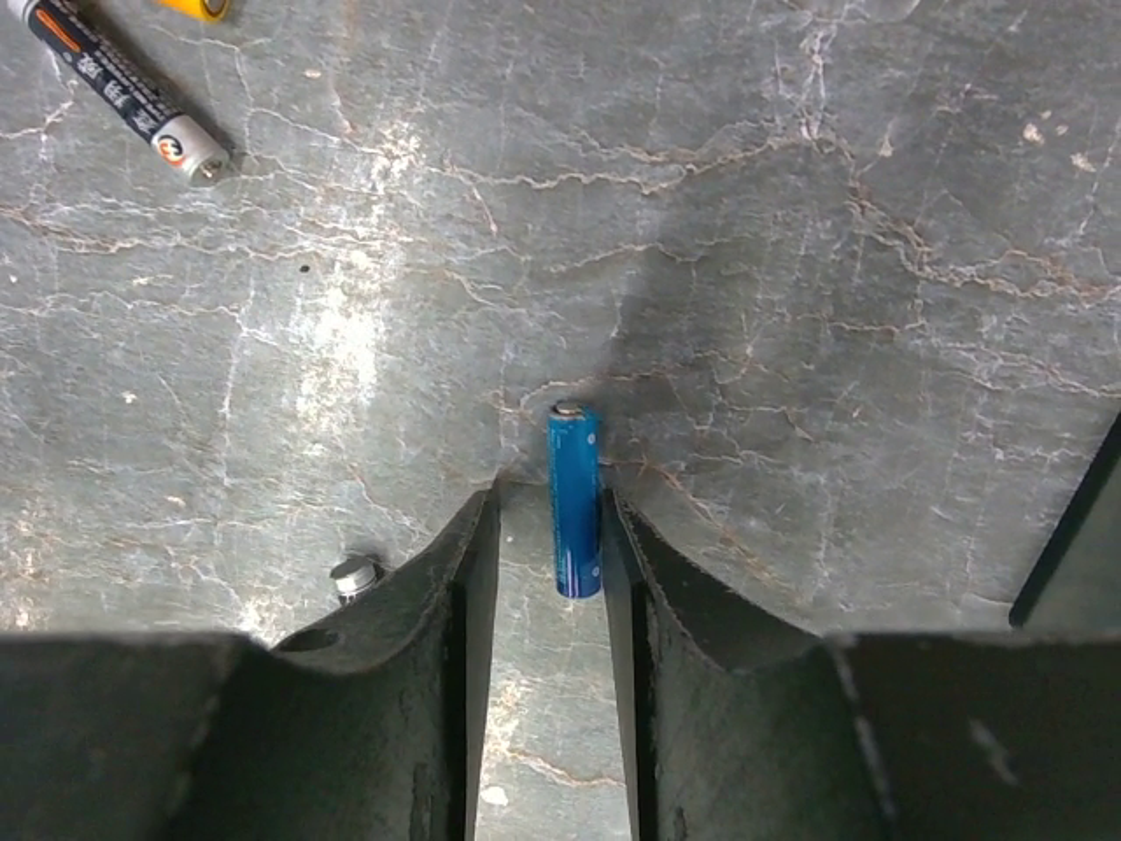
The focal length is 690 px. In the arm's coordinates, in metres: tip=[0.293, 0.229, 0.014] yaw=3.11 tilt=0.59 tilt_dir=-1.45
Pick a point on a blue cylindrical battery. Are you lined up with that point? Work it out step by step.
Blue cylindrical battery: pixel (573, 428)
Going straight down, the gripper lands at: (547, 505)
Gap right in the picture ≈ 0.006 m
Gap up in the picture ≈ 0.019 m
Picture right, in the arm's axes = (cos(yaw), sin(yaw)) = (cos(3.11), sin(3.11)) = (-1.000, 0.032)
Picture up, in the arm's axes = (-sin(yaw), cos(yaw)) = (-0.032, -1.000)
Move = gap right × picture right + gap up × picture up = 0.006 × (-1.000, 0.032) + 0.019 × (-0.032, -1.000) = (-0.007, -0.019) m
Goal = tip + move = (0.293, 0.229) + (-0.007, -0.019) = (0.286, 0.210) m
Length of the move = √((-0.007)² + (-0.019)²) = 0.02025 m
Lined up (within 0.02 m)? 0.02025 ≥ 0.02, so no
